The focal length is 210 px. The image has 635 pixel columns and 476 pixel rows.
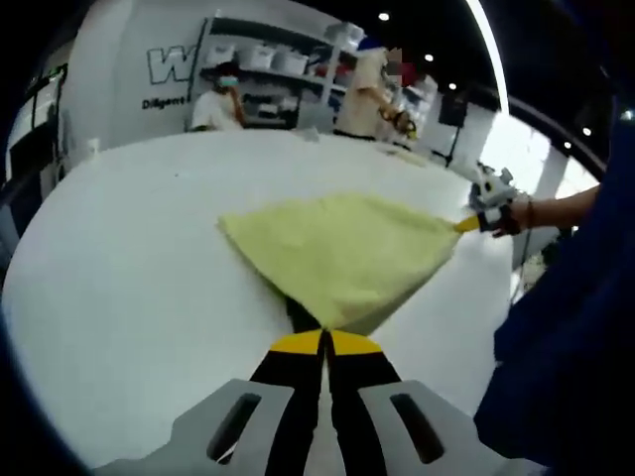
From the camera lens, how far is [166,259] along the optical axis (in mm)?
190

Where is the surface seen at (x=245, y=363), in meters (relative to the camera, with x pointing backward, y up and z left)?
(-0.132, -0.096, 0.058)

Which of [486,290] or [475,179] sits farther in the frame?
[475,179]

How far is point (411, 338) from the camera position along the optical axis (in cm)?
18.0

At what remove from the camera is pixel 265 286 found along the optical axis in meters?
0.199

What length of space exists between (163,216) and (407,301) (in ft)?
1.154

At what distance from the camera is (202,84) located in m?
1.685

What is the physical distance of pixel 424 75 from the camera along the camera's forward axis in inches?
127.89

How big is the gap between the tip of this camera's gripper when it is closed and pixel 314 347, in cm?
3.4

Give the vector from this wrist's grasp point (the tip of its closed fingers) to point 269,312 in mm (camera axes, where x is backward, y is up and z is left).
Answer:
(-52, -16, 45)

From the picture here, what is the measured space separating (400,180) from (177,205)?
2.096 feet

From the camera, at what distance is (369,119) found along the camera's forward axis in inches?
53.19

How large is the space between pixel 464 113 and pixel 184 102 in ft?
9.663

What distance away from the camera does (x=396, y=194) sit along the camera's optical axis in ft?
1.699

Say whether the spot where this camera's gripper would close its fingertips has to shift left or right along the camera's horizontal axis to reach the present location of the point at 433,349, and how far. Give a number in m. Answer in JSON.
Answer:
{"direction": "right", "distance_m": 0.115}

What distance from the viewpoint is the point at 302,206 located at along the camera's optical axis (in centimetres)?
32.4

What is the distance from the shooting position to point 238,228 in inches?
10.01

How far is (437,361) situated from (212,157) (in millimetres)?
630

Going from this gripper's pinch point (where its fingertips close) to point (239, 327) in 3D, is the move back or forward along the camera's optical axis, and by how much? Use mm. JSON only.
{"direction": "forward", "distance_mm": 32}

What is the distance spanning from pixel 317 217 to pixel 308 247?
7.4 centimetres

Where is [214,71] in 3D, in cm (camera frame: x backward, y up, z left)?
(-167.3, 198.4, 128.4)

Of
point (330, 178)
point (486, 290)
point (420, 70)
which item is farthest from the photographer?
point (420, 70)

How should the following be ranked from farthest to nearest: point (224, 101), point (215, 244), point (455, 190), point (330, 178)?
point (224, 101) > point (455, 190) > point (330, 178) > point (215, 244)

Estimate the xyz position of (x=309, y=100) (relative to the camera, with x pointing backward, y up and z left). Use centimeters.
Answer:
(-260.9, 200.9, 19.4)

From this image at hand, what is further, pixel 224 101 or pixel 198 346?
pixel 224 101

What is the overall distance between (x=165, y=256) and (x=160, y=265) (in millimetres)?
15

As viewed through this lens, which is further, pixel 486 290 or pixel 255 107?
pixel 255 107
